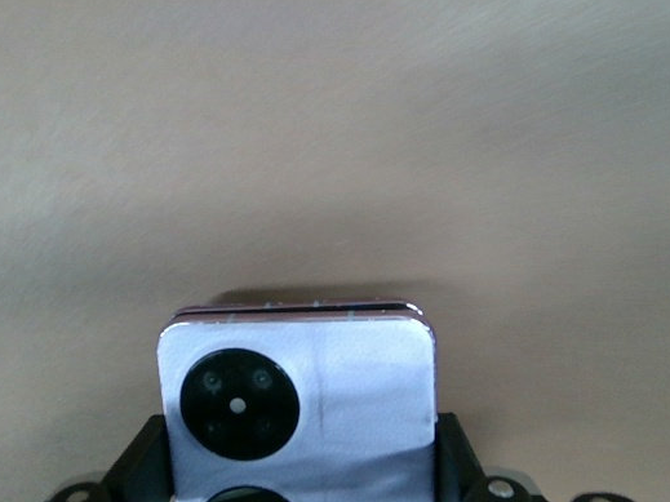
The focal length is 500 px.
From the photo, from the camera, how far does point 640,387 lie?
155 mm

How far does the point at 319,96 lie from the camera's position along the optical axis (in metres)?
0.14

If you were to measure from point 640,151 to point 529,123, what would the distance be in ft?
0.11

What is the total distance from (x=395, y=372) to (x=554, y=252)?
0.06 meters

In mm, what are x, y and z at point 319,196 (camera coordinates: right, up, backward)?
(-4, 16, -145)

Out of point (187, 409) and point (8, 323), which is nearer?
point (187, 409)

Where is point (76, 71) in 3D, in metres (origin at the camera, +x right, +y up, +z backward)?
(-0.073, 0.051, -0.140)

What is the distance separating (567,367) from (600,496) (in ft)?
0.18

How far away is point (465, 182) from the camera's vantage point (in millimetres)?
143

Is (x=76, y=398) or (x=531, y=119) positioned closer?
(x=531, y=119)

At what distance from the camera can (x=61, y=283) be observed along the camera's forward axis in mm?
153

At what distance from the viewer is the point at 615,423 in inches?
6.19

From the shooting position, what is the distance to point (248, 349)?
12.3 centimetres

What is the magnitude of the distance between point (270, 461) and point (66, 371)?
3.03 inches

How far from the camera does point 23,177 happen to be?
0.15 meters

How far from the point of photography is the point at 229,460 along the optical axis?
0.423 ft

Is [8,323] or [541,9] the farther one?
[8,323]
